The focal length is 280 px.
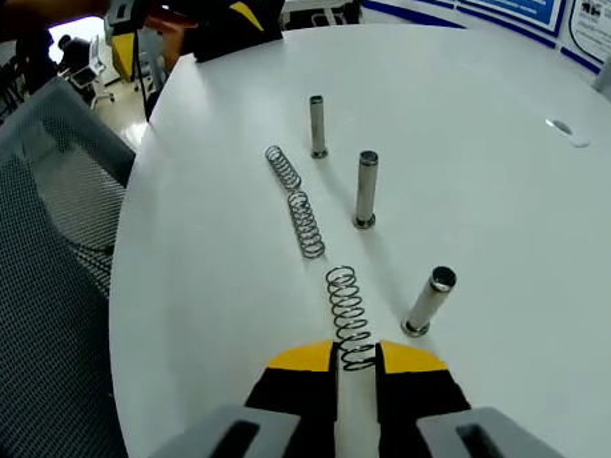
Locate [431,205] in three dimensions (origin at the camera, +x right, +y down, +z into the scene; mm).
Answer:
(100, -18, 207)

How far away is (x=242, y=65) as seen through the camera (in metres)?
0.479

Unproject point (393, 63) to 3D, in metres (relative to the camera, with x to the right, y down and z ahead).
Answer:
(0.149, -0.303, 0.429)

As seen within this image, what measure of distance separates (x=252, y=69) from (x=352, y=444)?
1.774 ft

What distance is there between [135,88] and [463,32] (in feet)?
12.357

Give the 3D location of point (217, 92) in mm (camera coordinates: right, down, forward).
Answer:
(-149, -211, 397)

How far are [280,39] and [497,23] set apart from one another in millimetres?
2312

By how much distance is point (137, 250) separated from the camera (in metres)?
0.209

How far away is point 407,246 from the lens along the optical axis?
0.608ft

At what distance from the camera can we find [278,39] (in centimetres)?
61.2

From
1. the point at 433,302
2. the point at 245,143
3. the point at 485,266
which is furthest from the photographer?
the point at 245,143

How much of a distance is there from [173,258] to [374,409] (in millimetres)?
170

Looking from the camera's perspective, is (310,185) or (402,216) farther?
(310,185)

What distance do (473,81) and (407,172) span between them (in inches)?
12.46

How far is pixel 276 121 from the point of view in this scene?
1.018 ft

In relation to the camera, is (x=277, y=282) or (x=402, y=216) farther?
(x=402, y=216)

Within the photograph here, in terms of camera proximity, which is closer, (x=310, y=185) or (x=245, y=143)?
(x=310, y=185)

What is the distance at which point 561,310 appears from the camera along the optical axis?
0.428 feet

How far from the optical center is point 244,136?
29.6 centimetres

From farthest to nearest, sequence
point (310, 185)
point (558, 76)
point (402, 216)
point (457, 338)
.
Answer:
point (558, 76) → point (310, 185) → point (402, 216) → point (457, 338)

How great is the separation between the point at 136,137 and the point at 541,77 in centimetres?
262.6

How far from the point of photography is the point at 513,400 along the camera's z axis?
10.7cm

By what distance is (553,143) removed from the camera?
0.254 metres
